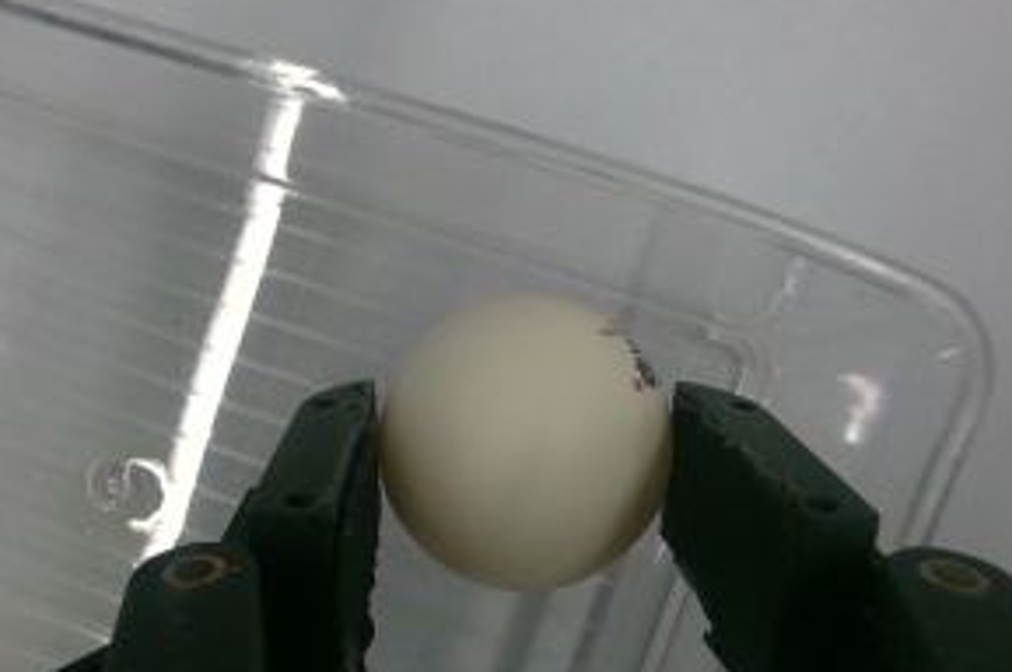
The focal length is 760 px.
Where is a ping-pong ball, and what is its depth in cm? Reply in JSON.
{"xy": [523, 456], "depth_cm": 8.0}
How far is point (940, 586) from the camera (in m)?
0.065
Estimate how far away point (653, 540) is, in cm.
17.2
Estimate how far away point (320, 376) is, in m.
0.175
